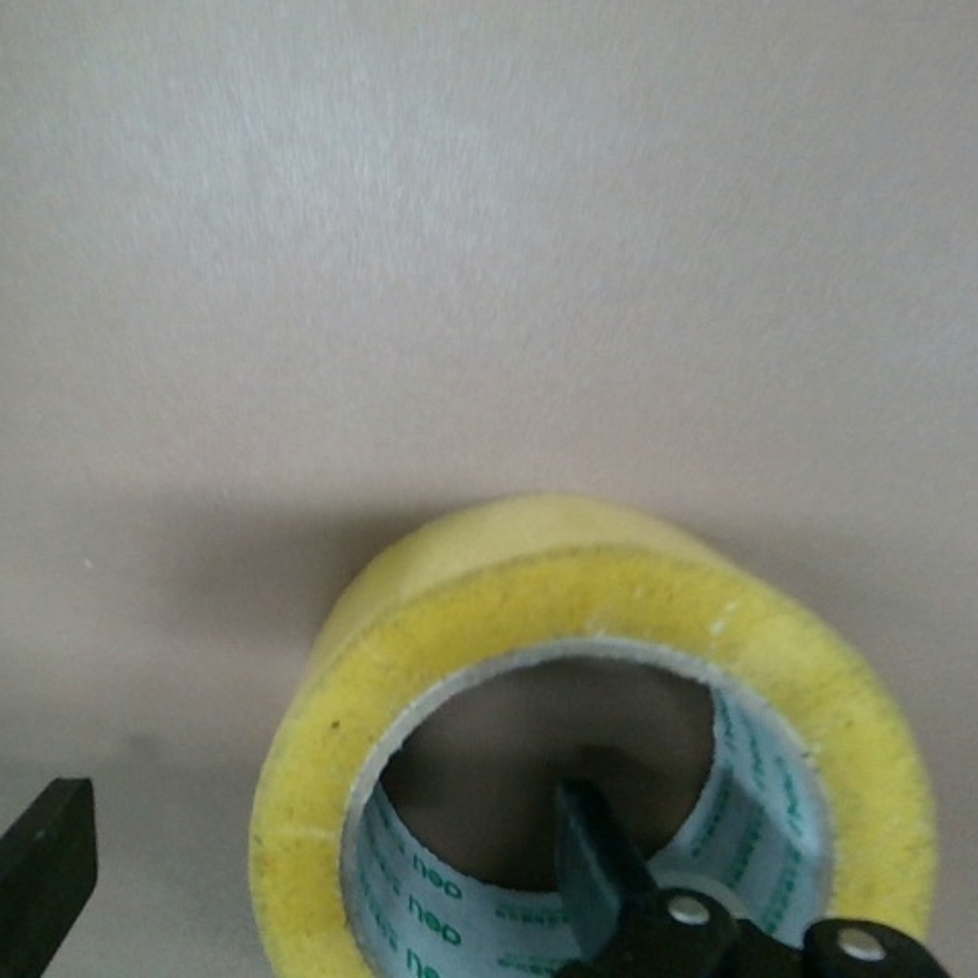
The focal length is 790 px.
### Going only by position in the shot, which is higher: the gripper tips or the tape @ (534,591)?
In the shot, the tape @ (534,591) appears higher than the gripper tips.

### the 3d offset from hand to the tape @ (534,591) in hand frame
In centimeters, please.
To bring the fingertips to the tape @ (534,591), the gripper must move 3 centimeters to the right, 5 centimeters up and 4 centimeters back.

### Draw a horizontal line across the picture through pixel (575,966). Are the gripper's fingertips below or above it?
The gripper's fingertips appear above pixel (575,966) in the picture.

